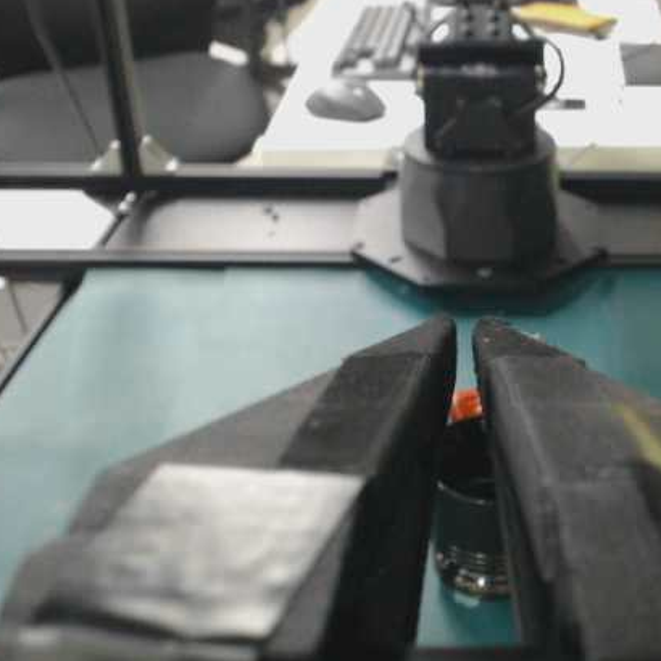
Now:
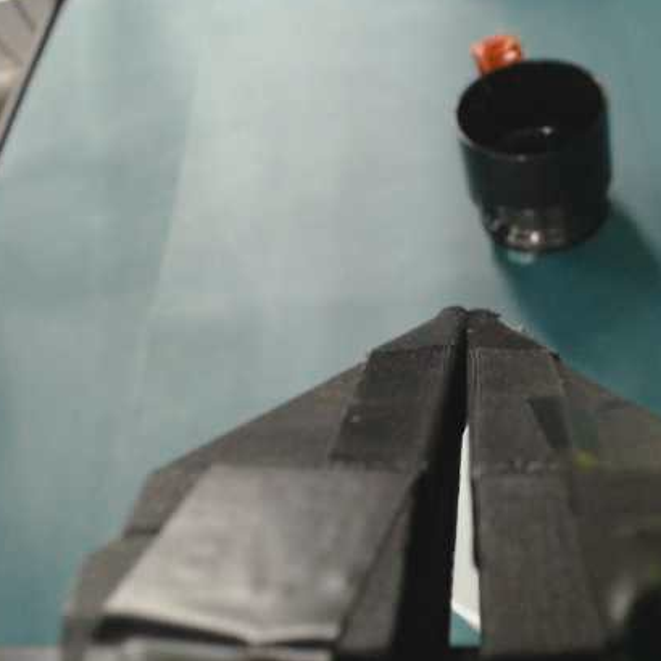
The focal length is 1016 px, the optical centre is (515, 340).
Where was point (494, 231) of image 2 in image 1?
[443, 569]
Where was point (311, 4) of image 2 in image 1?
[301, 336]
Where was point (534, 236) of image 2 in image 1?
[481, 580]
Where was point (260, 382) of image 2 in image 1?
out of view
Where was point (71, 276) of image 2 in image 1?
[16, 556]
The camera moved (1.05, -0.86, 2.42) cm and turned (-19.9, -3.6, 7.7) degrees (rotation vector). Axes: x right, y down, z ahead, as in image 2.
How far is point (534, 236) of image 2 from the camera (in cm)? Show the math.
Match in image 1: (481, 580)
Lens distortion: small
Without the rotation = (481, 580) rotated by (19.9, 3.6, -7.7) degrees = (554, 221)
Disparity in x = 554 - 534 = 20 px
Pixels from centre = 554 - 515 = 39 px
Depth = (focal length × move right - pixels from centre × move ahead) / disparity = (1016 × 1.05 - 39 × 2.42) / 20 = (1066.8 - 94.38) / 20 = 972.42 / 20 = 48.6 cm
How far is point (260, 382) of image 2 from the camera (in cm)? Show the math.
Match in image 1: out of view, so can't triangulate
Estimated depth ≈ 46.2 cm
